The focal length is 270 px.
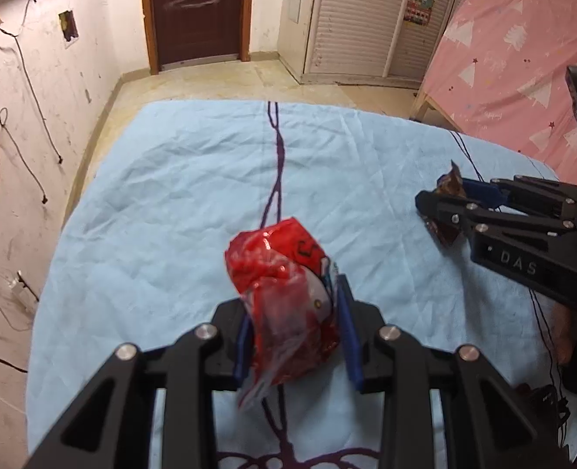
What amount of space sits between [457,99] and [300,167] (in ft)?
5.38

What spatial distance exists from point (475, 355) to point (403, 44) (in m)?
2.45

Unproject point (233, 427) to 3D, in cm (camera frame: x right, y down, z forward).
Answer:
(-2.5, 8.6, 9.4)

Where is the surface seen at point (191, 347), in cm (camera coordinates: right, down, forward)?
(-2.9, 3.3, 7.0)

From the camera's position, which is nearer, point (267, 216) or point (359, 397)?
point (359, 397)

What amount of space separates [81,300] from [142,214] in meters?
0.07

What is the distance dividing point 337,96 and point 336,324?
1978 mm

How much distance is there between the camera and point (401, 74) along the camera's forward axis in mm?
1948

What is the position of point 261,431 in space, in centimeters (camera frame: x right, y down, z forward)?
(-1.3, 8.7, 9.5)

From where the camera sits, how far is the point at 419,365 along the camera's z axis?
62mm

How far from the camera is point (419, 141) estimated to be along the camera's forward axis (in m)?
0.23

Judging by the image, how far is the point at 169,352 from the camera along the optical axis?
0.07 m

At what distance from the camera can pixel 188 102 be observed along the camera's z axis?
9.04 inches

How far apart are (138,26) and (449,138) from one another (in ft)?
7.86

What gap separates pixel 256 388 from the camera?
0.09 m

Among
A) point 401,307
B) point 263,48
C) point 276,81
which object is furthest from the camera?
point 263,48

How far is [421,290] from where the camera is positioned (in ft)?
0.47

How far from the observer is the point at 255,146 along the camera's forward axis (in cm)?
19.6

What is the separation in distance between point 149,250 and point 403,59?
2.49 metres

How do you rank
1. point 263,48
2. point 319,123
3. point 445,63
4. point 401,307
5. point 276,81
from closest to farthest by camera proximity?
1. point 401,307
2. point 319,123
3. point 445,63
4. point 276,81
5. point 263,48

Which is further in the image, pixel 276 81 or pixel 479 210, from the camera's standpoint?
pixel 276 81

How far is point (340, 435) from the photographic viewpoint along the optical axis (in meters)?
0.10
